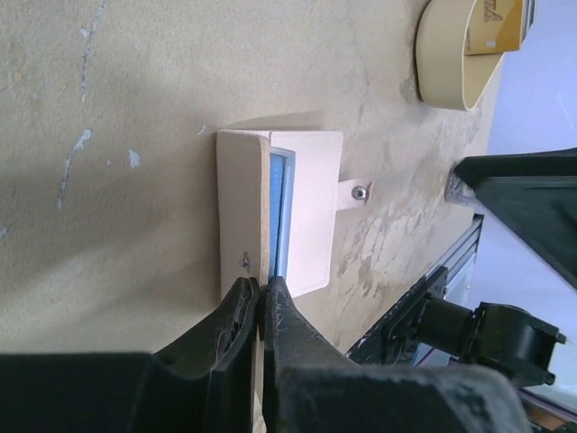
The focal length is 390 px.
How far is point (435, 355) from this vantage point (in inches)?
22.21

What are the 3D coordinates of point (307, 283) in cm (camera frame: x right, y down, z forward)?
(1.2, 4.0, 23.3)

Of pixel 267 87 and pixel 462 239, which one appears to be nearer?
pixel 267 87

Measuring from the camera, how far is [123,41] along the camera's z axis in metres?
0.14

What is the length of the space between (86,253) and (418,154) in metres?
0.34

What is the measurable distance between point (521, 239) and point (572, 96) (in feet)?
1.69

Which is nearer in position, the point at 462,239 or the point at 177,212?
the point at 177,212

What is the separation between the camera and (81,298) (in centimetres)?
15.4

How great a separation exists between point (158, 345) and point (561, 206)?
208 millimetres

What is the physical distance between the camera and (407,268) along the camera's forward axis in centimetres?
47.3

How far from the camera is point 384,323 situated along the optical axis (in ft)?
1.46

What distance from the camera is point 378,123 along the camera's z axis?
0.32 metres

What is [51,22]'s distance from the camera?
0.406 feet

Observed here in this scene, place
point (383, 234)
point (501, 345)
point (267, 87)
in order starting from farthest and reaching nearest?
point (501, 345), point (383, 234), point (267, 87)

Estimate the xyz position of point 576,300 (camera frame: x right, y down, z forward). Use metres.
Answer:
(0.483, 0.141, 0.648)

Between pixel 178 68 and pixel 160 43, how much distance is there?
1.2cm

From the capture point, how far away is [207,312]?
21.4cm

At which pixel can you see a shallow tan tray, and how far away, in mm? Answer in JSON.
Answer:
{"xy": [441, 58], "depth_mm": 322}
